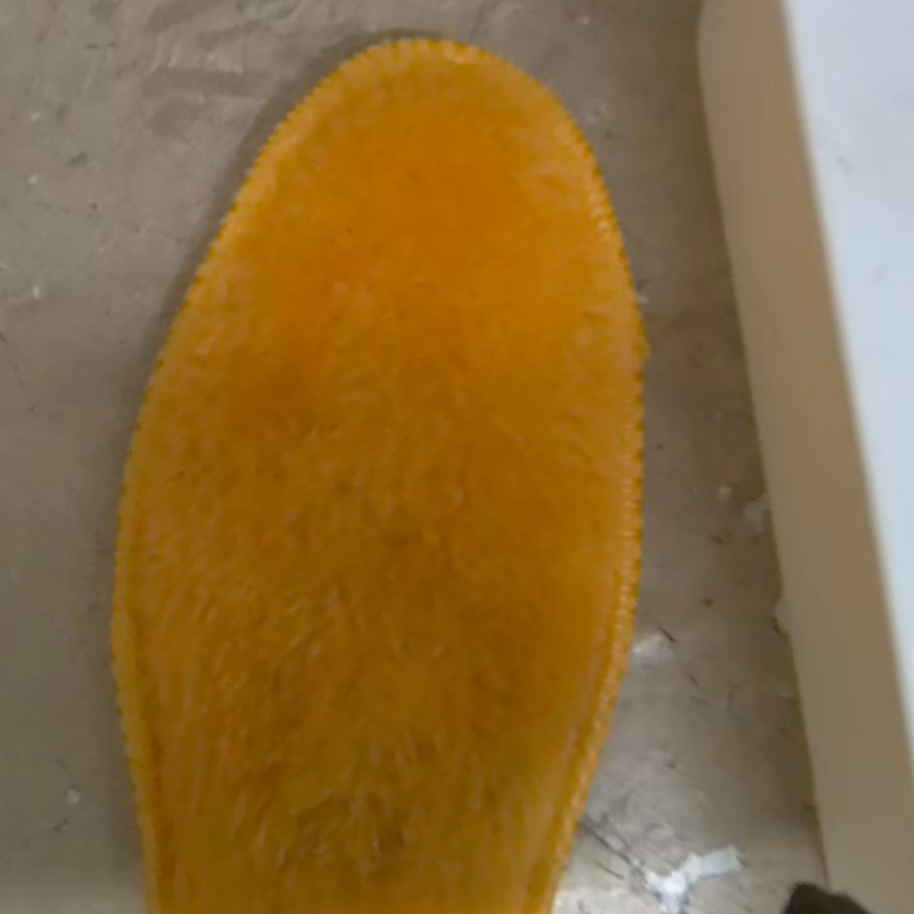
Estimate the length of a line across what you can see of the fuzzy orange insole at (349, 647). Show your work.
Real span ~ 7.7 cm
Edges: (114, 643), (624, 653)
Apparent span = sqrt((624 - 114)**2 + (653 - 643)**2) = 510 px
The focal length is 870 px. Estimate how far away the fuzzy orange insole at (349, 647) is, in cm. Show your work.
Distance = focal length * real span / apparent span = 870 * 7.7 / 510 = 13.1 cm
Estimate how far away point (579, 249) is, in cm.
13.1
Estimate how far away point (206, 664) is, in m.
0.129
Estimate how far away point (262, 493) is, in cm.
13.0
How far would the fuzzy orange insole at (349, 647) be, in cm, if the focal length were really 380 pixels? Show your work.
Distance = focal length * real span / apparent span = 380 * 7.7 / 510 = 5.7 cm
